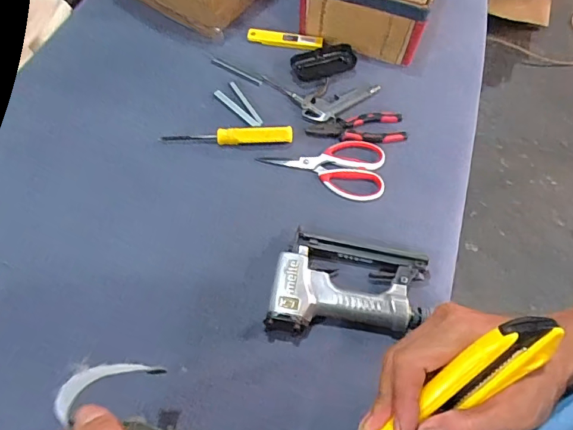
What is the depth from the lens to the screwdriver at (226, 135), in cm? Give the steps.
Opposite edges: (161, 139), (293, 134)
True span across the line of sight ≈ 20.3 cm
Span in the image = √((293 - 161)² + (139 - 134)²) = 132 px
Focal length ≈ 440 px
Depth = focal length · true span / span in the image = 440 · 20.3 / 132 = 67.7 cm
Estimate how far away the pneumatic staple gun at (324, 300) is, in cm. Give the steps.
Opposite edges: (274, 278), (425, 278)
True span across the line of sight ≈ 18.9 cm
Span in the image = 425 - 274 = 151 px
Depth = focal length · true span / span in the image = 440 · 18.9 / 151 = 55.1 cm
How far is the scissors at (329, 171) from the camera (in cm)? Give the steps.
Opposite edges: (258, 160), (384, 164)
True span across the line of sight ≈ 18.8 cm
Span in the image = √((384 - 258)² + (164 - 160)²) = 126 px
Depth = focal length · true span / span in the image = 440 · 18.8 / 126 = 65.7 cm
